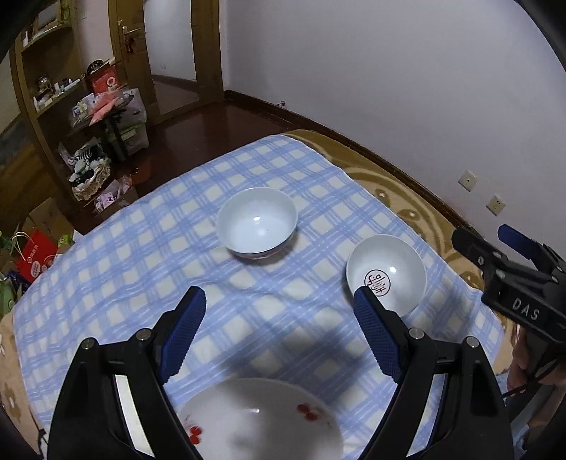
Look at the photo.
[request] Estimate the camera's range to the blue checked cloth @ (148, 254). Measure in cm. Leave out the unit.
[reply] 30.7
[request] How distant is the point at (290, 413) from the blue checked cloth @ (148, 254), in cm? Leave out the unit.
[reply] 30.7
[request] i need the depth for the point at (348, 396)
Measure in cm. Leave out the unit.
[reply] 19.9
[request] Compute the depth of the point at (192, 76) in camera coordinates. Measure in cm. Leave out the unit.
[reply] 151.0
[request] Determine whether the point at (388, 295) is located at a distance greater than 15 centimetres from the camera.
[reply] yes
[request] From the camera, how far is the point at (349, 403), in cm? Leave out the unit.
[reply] 19.4
